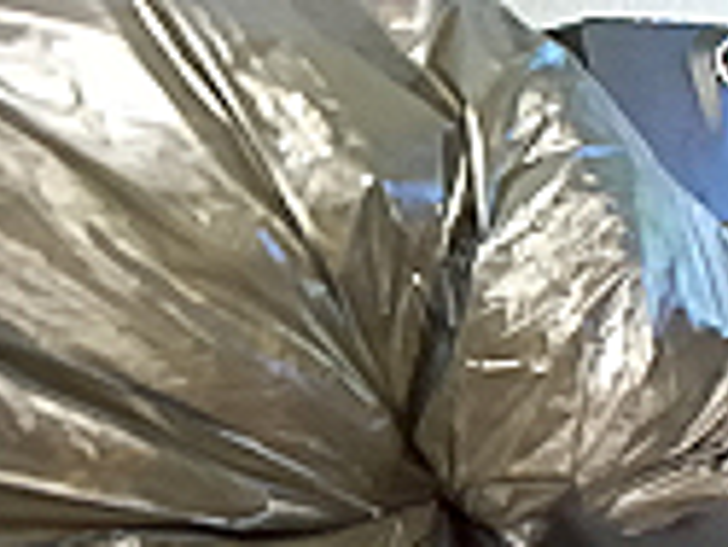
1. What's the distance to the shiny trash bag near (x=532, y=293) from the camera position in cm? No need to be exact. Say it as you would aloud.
twelve centimetres
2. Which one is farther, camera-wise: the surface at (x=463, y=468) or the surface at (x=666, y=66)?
the surface at (x=666, y=66)
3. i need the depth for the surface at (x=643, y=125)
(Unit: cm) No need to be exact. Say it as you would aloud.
fifty-one centimetres
